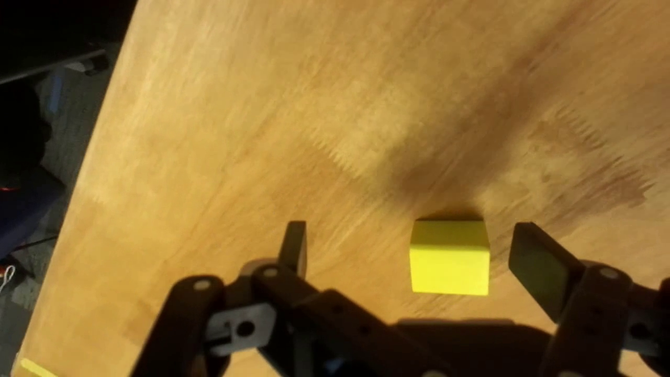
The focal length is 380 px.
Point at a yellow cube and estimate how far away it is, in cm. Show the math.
Position in the image: (450, 249)
Edge pixels: (410, 257), (489, 258)
Apparent size = √((489 − 410)² + (258 − 257)²) = 79 px
True size ≈ 3.3 cm
Distance from the camera = focal length × true size / apparent size = 380 × 3.3 / 79 = 15.9 cm
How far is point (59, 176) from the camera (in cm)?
136.8
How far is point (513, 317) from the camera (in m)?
0.216
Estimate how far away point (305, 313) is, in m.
0.091
